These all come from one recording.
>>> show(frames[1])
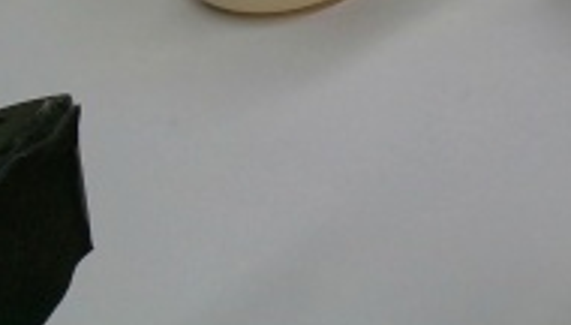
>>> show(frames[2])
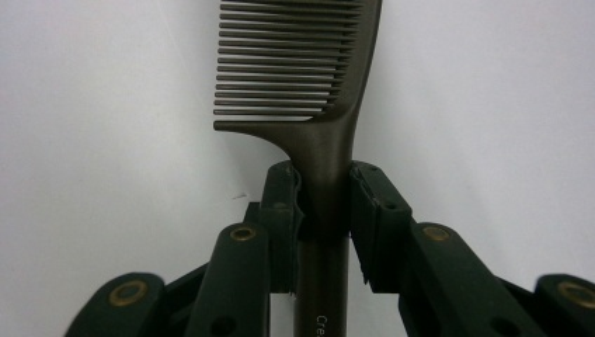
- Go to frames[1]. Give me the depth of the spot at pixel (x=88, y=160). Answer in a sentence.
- The image puts the spot at pixel (x=88, y=160) at a depth of 24.9cm.
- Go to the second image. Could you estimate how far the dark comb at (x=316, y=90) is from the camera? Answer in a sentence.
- The z-distance from the camera to the dark comb at (x=316, y=90) is 9.8cm.
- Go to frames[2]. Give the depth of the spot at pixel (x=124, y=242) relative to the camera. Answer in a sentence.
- The depth at the spot at pixel (x=124, y=242) is 12.4cm.
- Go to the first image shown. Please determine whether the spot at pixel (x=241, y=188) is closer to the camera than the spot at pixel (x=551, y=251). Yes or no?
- No.
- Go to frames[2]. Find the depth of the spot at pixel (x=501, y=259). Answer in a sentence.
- The spot at pixel (x=501, y=259) is at a depth of 14.9cm.
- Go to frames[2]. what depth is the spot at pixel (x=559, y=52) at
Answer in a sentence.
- The camera is separated from the spot at pixel (x=559, y=52) by 15.8cm.
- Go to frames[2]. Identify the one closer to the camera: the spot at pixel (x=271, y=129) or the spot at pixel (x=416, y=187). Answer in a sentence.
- Of the spot at pixel (x=271, y=129) and the spot at pixel (x=416, y=187), the one in front from the camera's view is the spot at pixel (x=271, y=129).
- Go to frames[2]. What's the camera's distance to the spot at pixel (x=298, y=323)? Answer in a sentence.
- The depth of the spot at pixel (x=298, y=323) is 9.7cm.
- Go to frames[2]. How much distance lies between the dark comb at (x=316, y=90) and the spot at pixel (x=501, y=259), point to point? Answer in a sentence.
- The direct distance between the dark comb at (x=316, y=90) and the spot at pixel (x=501, y=259) works out to 12.8cm.
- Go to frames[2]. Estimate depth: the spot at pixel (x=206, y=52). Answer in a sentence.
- The depth at the spot at pixel (x=206, y=52) is 13.2cm.
